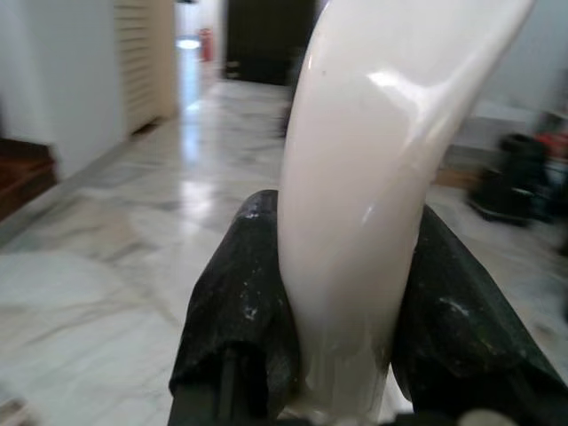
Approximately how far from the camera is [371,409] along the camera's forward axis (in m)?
0.072

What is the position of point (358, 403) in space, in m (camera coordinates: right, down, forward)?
(0.014, 0.037, 0.069)

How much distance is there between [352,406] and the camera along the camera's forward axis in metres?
0.069

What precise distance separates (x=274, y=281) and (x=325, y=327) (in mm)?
12

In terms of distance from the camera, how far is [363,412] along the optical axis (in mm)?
71

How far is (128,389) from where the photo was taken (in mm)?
862

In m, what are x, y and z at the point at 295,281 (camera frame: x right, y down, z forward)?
(0.002, 0.011, 0.058)

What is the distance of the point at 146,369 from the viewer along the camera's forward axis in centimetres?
90.2

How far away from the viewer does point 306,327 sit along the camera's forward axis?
6.0cm

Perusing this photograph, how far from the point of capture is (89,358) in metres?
0.909

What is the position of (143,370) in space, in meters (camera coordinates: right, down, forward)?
(-0.350, 0.398, 0.899)

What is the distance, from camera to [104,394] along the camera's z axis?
849mm

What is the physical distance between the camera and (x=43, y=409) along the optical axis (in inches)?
32.19
